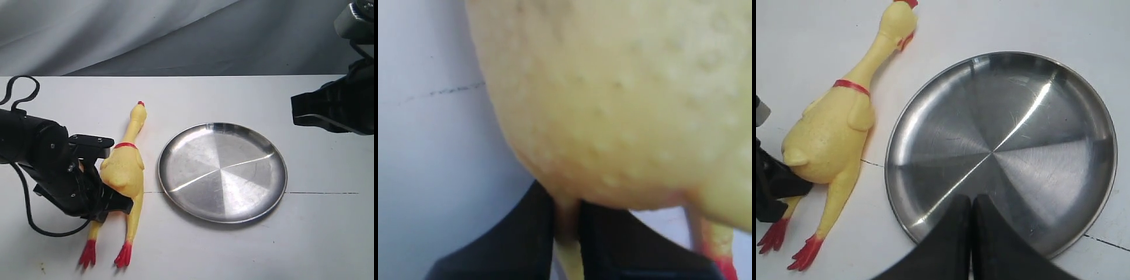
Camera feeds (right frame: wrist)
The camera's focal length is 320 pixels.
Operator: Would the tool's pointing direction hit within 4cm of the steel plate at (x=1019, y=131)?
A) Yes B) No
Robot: B
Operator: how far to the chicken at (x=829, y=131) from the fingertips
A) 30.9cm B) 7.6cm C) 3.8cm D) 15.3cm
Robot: A
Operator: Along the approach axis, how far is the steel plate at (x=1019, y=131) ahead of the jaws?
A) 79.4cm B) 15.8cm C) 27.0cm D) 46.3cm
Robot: C
